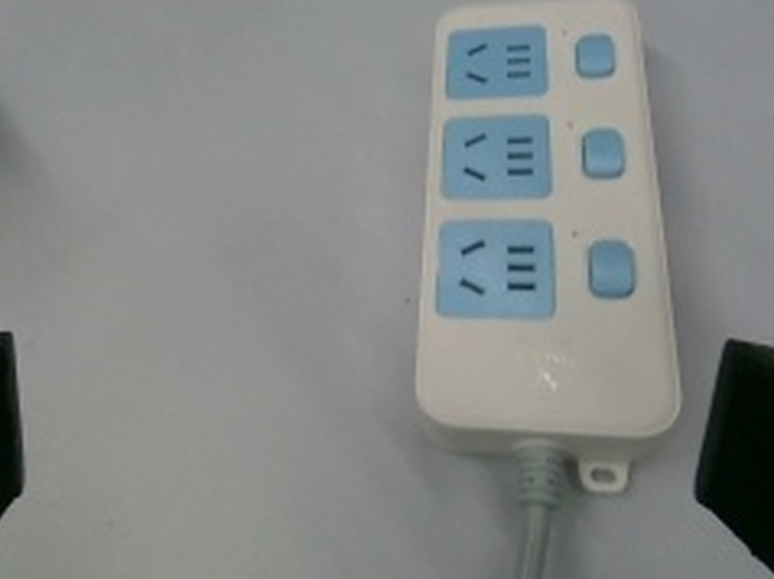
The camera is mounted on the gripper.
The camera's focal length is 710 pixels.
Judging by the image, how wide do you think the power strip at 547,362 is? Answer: 6.8 cm
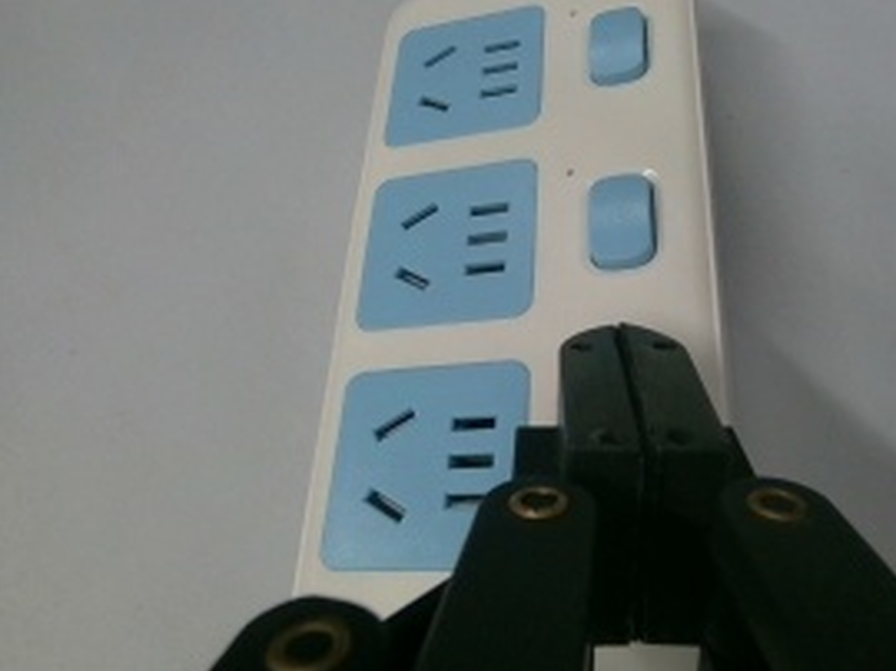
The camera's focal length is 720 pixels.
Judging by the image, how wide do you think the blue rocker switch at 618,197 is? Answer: 1.2 cm
